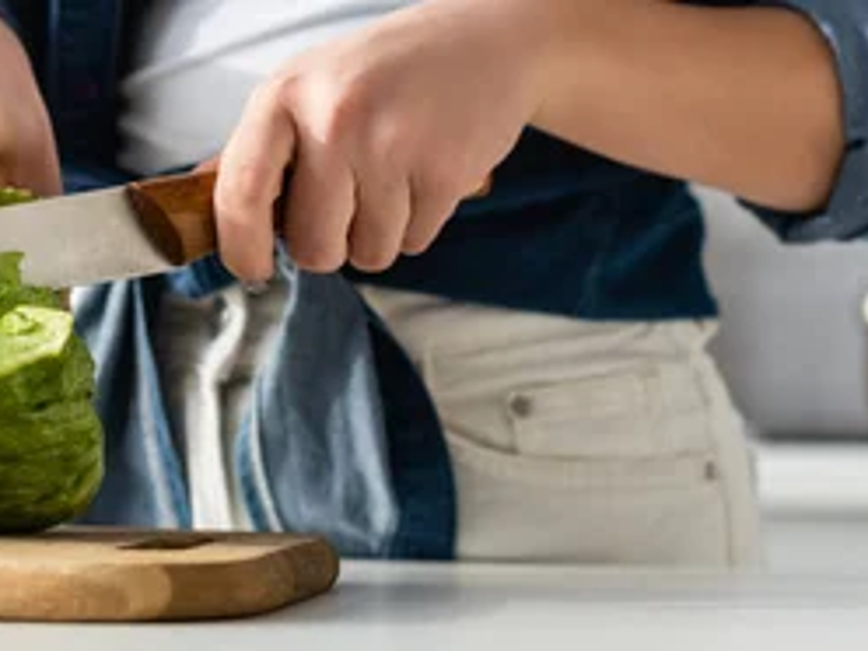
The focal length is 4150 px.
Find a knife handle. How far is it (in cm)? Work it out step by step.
Location: (197, 211)
Opposite edges: (138, 215), (491, 187)
Size in the image = √((491 − 138)² + (215 − 187)²) = 354 px
Actual size ≈ 12.3 cm
Depth = focal length × actual size / size in the image = 4150 × 12.3 / 354 = 144.2 cm
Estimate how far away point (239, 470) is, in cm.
168.9
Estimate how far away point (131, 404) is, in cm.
172.4
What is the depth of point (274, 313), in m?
1.67
